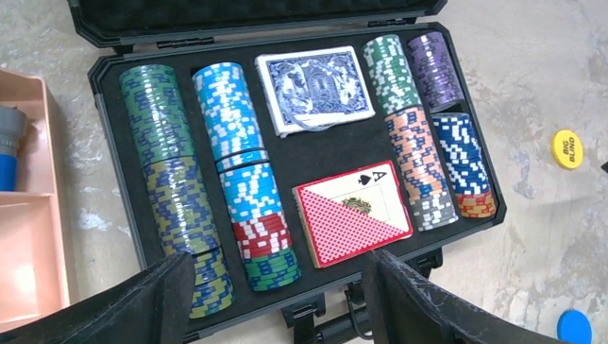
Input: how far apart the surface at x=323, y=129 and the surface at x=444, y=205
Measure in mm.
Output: The distance is about 122mm.
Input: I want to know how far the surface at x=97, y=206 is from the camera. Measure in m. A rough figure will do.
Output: Its depth is about 0.31m.
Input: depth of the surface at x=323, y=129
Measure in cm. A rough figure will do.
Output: Roughly 33cm.
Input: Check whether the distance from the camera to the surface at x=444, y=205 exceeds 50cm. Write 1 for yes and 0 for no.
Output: 0
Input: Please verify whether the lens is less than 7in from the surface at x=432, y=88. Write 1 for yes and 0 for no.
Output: 0
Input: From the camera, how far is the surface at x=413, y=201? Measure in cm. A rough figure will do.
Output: Approximately 35cm.
